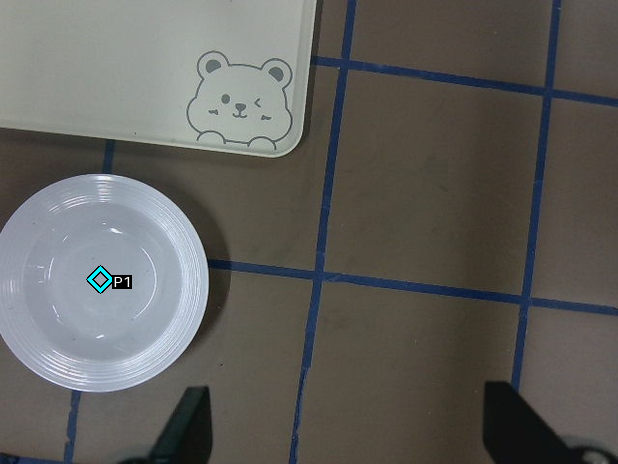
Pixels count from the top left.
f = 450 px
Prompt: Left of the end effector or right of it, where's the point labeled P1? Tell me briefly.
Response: Left.

